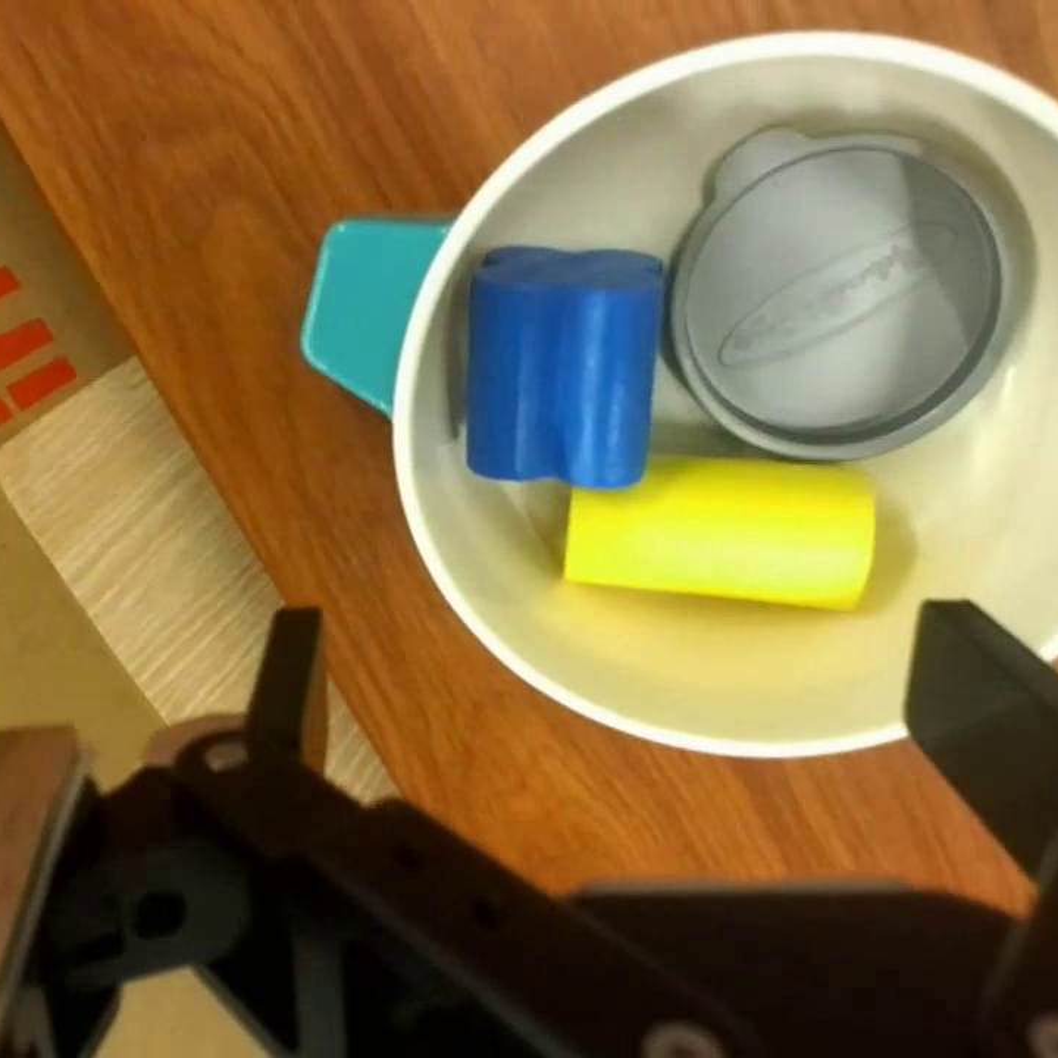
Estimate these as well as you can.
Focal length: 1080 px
the yellow cylinder at (x=732, y=526) est. width = 2.8 centimeters
the yellow cylinder at (x=732, y=526) length = 6.0 centimeters
depth of the yellow cylinder at (x=732, y=526) = 21.9 centimeters
distance the yellow cylinder at (x=732, y=526) to the blue lobed block at (x=563, y=303) = 6.1 centimeters
